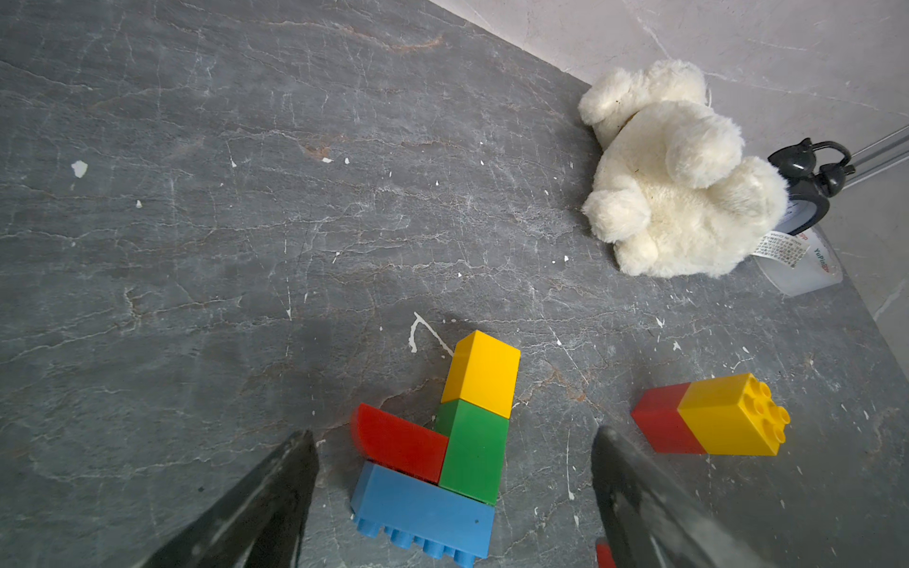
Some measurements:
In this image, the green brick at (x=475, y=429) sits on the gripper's right.
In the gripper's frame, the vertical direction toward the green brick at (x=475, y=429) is down.
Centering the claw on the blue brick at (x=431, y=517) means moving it 10 mm left and 70 mm down.
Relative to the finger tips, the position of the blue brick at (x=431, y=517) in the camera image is lower.
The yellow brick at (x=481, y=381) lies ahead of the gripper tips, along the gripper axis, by 71 mm.
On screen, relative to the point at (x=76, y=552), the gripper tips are higher.
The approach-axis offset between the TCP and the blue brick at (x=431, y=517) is 19 mm.
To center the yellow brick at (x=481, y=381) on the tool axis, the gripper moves 15 mm right and 44 mm down.
